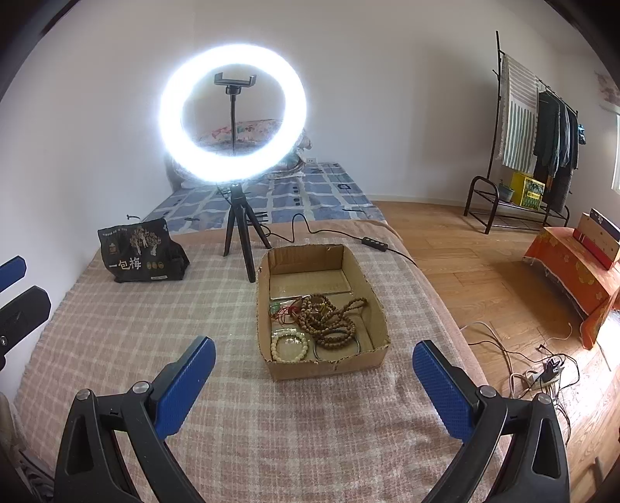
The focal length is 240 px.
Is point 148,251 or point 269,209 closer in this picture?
point 148,251

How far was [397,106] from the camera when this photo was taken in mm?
1379

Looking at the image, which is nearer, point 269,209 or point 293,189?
point 269,209

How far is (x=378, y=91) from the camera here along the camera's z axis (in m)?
1.312

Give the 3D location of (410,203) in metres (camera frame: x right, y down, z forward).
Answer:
(0.828, -0.550, 1.820)

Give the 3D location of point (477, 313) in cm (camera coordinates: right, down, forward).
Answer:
(70.5, 18.8, 82.3)

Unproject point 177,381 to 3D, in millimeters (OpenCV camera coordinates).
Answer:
(-50, 42, 71)

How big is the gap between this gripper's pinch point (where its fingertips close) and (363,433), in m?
0.213

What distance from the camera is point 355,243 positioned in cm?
61.2

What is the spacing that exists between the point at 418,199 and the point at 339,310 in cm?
182.5

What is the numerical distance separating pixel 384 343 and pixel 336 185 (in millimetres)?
966

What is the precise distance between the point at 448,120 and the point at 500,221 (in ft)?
3.274

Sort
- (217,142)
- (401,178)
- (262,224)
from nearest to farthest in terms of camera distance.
(262,224), (217,142), (401,178)

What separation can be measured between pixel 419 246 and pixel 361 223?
70.3cm

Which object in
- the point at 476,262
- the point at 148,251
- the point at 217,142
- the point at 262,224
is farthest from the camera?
the point at 476,262

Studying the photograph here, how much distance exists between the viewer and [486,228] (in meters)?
1.423

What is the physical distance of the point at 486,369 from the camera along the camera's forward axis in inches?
23.87

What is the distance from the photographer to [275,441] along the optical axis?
0.235 metres

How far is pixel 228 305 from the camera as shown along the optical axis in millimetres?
431

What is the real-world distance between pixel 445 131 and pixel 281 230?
1739 millimetres

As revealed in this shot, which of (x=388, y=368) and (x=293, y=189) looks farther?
(x=293, y=189)

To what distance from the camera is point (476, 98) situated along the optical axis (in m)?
1.248

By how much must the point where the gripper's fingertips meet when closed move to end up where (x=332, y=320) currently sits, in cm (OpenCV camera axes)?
(3.4, 5.1, 26.9)

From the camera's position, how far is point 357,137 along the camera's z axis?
1537 millimetres

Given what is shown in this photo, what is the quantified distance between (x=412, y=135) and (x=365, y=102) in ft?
1.470

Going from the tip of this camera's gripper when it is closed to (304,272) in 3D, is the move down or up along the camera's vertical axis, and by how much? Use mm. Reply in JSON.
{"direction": "up", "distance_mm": 29}

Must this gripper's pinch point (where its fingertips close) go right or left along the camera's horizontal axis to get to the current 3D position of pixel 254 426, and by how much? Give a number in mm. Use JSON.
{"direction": "left", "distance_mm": 74}
